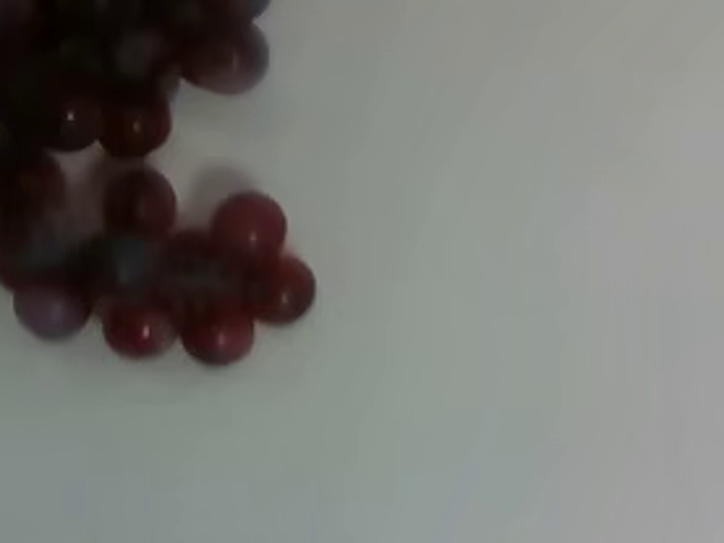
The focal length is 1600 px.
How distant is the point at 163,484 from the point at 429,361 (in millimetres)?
73

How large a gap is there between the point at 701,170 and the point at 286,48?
10.5 cm

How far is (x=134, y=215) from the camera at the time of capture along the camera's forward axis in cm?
37.8

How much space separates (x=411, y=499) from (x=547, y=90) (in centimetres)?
10.5

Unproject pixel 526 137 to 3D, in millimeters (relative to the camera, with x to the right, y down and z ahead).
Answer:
(40, -32, 399)

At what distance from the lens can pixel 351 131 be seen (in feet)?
1.300

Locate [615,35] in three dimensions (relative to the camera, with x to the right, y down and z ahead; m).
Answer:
(0.061, -0.057, 0.400)

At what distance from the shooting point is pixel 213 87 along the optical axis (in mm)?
370

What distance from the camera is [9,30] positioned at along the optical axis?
0.361 metres

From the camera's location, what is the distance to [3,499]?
0.389 metres

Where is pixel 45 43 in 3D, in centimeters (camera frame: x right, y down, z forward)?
(-7.1, -5.1, 36.3)

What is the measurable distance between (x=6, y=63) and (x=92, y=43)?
0.78 inches

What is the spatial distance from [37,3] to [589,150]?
0.137m

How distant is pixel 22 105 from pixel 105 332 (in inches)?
2.20

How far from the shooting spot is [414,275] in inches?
15.61

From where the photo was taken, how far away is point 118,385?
392mm

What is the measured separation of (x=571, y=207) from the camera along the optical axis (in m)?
0.399

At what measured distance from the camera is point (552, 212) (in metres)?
0.399
